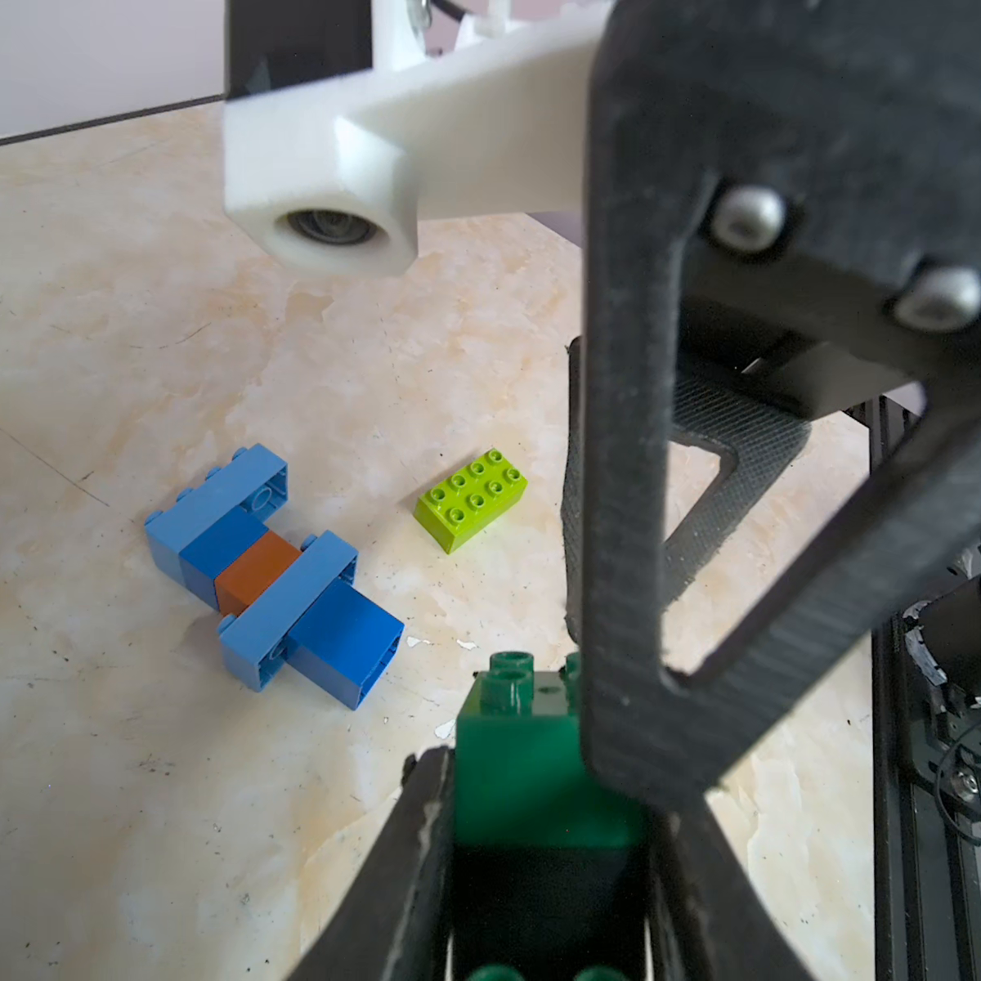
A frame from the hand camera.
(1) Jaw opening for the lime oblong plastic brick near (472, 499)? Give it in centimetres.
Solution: About 3.6 cm.
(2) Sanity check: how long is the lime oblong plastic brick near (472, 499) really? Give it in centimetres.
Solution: About 6.6 cm.
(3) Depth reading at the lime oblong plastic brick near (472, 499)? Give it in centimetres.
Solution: About 31.9 cm.
